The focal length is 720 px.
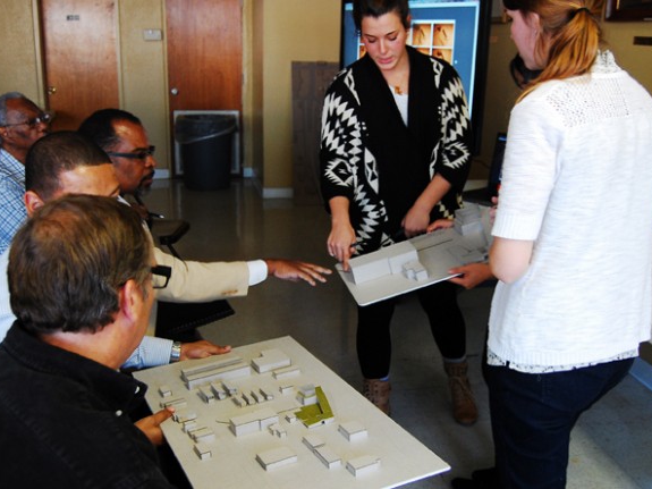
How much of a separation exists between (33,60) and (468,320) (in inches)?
203

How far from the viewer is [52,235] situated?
1024mm

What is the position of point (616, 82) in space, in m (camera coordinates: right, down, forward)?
(0.56, -0.31, 1.40)

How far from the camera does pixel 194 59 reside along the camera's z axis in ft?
24.1

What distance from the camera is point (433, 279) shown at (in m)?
2.05

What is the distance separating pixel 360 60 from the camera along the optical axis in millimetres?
2477

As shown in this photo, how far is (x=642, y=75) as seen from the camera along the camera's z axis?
2986 mm

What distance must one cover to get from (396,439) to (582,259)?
1.70 ft

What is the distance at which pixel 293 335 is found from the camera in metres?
3.74

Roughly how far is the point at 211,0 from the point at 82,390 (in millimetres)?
6752

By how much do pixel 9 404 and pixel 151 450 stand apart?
8.8 inches

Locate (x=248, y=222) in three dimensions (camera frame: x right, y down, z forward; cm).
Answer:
(-63, -18, 588)

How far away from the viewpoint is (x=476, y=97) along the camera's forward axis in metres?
4.15

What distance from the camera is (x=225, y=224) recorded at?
5830mm

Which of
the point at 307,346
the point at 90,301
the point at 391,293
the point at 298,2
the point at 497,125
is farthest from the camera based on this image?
the point at 298,2

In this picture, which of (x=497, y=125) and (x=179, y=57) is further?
(x=179, y=57)

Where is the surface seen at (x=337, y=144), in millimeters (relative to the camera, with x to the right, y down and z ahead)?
(39, -340, 2459)

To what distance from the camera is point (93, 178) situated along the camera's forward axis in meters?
1.92

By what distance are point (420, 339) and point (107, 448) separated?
2856 mm

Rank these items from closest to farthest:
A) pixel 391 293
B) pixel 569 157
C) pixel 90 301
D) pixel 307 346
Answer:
pixel 90 301
pixel 569 157
pixel 391 293
pixel 307 346

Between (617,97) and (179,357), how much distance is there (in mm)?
1231

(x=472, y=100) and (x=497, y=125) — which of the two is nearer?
(x=472, y=100)
